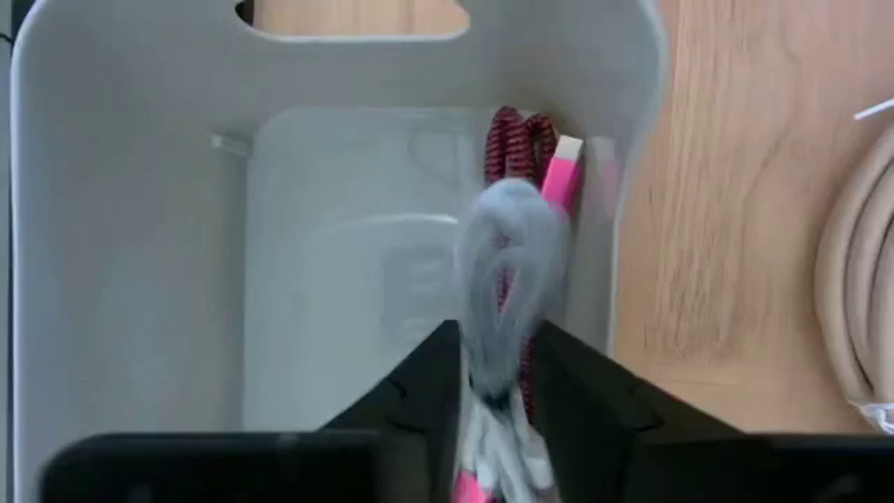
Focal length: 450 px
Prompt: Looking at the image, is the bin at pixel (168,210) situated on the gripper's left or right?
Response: Left

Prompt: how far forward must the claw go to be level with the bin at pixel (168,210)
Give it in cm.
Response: 3.9 centimeters

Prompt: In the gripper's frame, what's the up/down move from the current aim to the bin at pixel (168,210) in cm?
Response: 2.1 centimeters up

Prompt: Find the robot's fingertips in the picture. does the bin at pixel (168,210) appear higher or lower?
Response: Higher

